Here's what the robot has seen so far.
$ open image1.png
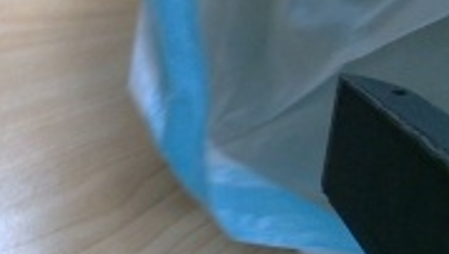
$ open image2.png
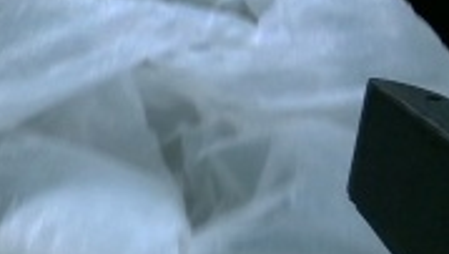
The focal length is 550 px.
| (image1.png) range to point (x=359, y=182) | 0.105 meters |
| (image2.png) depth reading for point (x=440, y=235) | 0.091 meters |
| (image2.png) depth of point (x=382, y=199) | 0.105 meters |
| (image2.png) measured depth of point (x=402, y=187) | 0.100 meters |
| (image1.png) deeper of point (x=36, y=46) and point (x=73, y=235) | point (x=36, y=46) |
